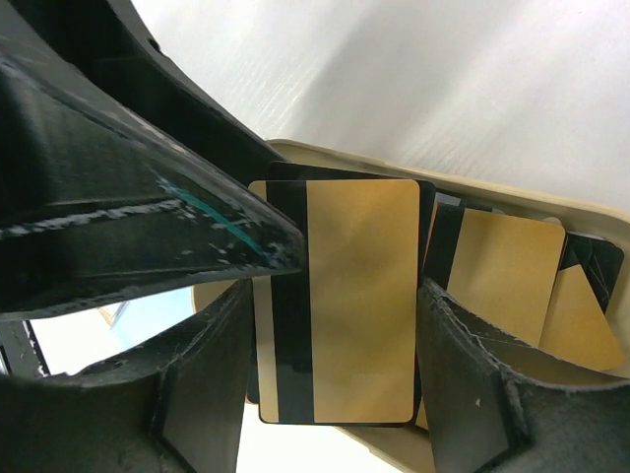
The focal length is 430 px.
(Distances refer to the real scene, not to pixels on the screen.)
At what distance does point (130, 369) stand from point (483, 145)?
0.16 m

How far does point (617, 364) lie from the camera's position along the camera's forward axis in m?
0.13

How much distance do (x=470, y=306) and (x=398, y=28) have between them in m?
0.14

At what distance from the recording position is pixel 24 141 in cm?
10.1

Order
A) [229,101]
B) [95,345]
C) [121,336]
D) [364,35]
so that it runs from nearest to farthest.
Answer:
1. [364,35]
2. [229,101]
3. [121,336]
4. [95,345]

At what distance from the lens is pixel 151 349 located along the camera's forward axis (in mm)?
87

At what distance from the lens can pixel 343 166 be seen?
0.18 m

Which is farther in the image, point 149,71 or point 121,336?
point 121,336

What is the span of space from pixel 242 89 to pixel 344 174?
0.14 m

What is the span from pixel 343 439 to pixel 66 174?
0.16 meters

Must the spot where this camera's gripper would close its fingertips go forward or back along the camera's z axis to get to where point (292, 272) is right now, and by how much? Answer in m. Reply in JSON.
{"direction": "back", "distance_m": 0.024}

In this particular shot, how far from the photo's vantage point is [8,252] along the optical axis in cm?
10.8

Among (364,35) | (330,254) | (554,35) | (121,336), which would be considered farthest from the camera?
(121,336)

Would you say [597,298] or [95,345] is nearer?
[597,298]

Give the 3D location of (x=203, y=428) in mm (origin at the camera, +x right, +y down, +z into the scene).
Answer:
(-23, 39, 87)

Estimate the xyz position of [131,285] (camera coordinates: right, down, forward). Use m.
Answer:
(-0.049, 0.013, 0.117)

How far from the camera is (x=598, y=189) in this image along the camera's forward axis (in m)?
0.15

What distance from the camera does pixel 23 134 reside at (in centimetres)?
10.1

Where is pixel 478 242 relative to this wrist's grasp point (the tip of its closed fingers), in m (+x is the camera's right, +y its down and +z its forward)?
(0.053, -0.015, 0.004)

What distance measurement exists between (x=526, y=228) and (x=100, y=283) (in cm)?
13.5

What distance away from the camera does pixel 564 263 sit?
14.2 cm

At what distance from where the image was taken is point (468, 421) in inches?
3.24

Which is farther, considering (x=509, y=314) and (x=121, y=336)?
(x=121, y=336)

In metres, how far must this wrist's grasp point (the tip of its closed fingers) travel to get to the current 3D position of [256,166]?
0.05

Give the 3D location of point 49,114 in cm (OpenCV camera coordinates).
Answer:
(-5.9, -2.7, 9.8)

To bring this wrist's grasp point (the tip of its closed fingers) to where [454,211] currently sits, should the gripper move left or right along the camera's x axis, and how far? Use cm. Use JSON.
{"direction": "right", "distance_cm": 4.6}

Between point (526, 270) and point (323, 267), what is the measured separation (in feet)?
0.23
